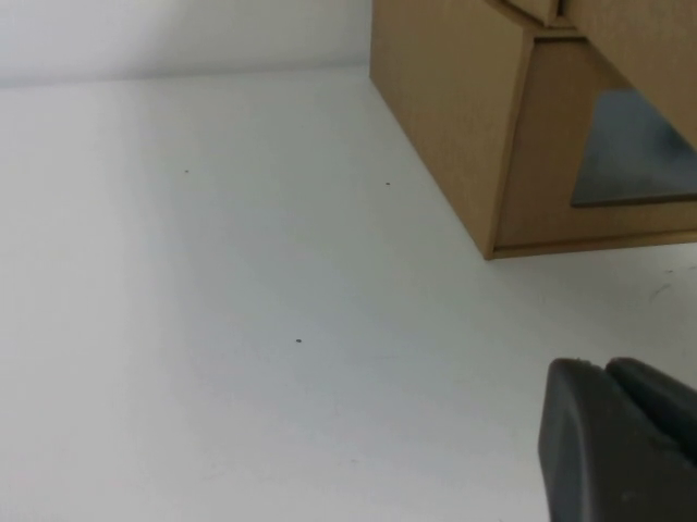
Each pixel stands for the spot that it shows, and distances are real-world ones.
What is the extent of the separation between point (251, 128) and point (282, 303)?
0.231 meters

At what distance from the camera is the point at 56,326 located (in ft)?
1.112

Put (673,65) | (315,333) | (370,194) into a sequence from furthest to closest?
(370,194) > (315,333) > (673,65)

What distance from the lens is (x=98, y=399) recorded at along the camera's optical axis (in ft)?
0.986

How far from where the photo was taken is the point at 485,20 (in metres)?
0.364

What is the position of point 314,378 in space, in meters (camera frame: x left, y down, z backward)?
(0.017, 0.053, -0.313)

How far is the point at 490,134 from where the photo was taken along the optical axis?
372 millimetres

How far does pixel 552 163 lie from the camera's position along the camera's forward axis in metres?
0.368

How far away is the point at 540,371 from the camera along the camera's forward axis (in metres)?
0.321

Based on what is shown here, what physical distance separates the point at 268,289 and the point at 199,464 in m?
0.118

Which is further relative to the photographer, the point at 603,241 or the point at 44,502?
the point at 603,241

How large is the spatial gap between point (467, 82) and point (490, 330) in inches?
5.97

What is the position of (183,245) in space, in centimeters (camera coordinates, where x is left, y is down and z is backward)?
(10.1, -1.3, -40.1)

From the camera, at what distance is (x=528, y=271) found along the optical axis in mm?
388

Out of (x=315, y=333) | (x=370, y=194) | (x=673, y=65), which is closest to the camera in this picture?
(x=673, y=65)

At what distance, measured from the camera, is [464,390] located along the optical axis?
12.16 inches

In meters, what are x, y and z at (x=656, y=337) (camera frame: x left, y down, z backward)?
(-0.157, 0.036, -0.343)

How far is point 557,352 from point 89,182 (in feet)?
1.072

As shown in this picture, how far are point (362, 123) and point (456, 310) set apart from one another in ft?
0.817

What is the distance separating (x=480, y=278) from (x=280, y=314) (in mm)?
118

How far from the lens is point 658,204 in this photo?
397 mm

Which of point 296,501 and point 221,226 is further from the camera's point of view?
point 221,226

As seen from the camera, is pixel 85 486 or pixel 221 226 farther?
pixel 221 226
